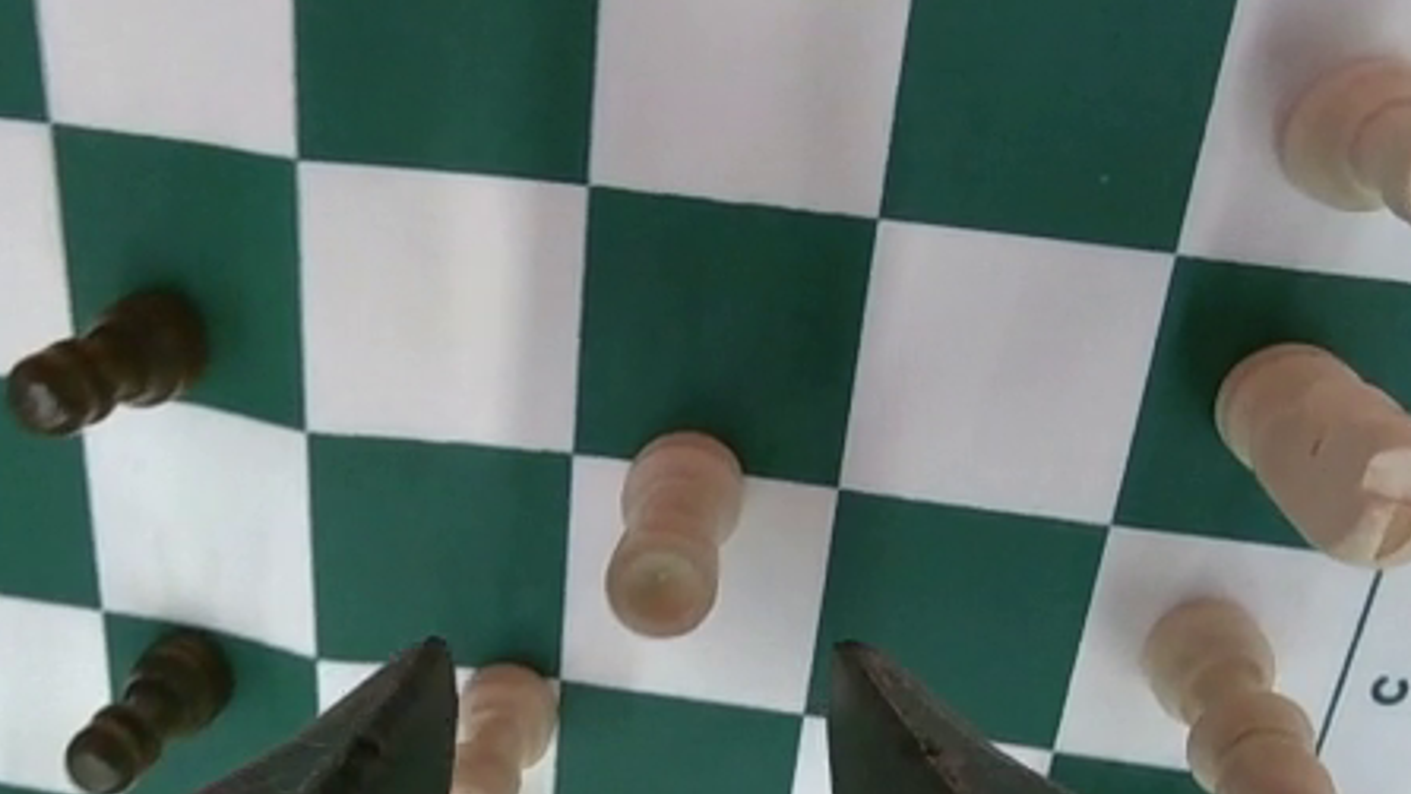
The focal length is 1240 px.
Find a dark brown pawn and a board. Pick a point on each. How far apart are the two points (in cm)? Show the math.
Dark brown pawn: pixel (143, 355), depth ≈ 16.1 cm
Board: pixel (571, 96), depth ≈ 15.4 cm
Difference across the image ≈ 6.5 cm
Depth difference = 16.1 - 15.4 = 0.7 cm
Total distance = √(difference across the image² + depth difference²) = √(6.5² + 0.7²) = 6.5 cm
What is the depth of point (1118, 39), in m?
0.14
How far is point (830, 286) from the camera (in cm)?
16.0
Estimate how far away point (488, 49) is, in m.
0.15
